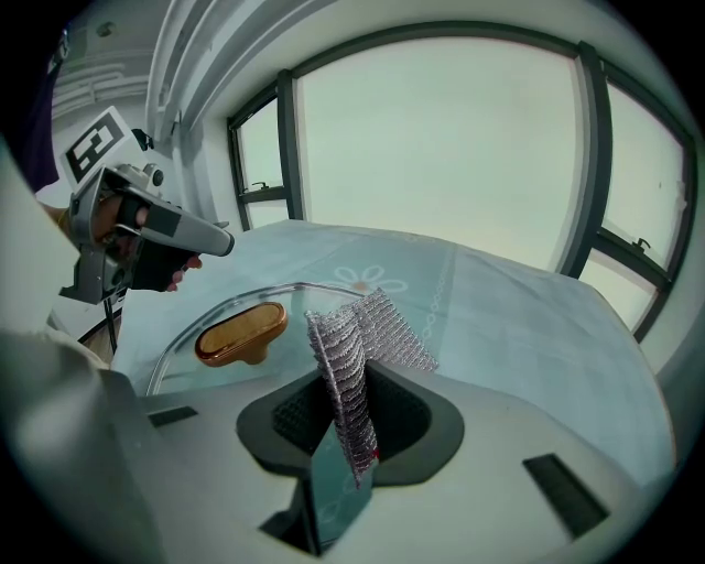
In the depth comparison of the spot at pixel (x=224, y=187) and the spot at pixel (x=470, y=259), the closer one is the spot at pixel (x=470, y=259).
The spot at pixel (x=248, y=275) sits 13 inches from the camera.
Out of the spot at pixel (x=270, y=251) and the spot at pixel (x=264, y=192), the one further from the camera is the spot at pixel (x=264, y=192).
